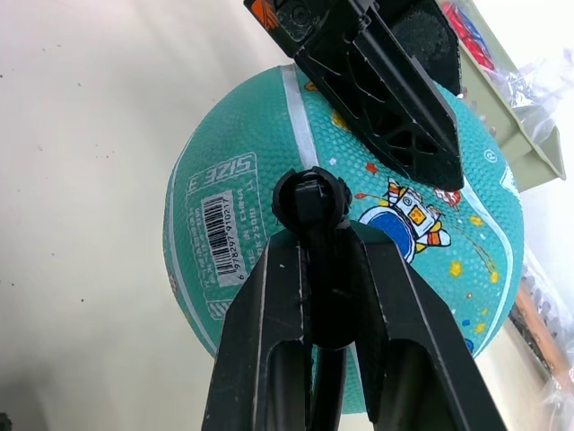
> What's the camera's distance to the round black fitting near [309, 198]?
Approx. 0.086 meters.
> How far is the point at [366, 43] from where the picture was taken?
Approx. 0.094 meters.
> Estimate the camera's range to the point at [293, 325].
Approx. 0.061 meters.
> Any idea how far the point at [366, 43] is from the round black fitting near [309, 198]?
Approx. 0.046 meters.
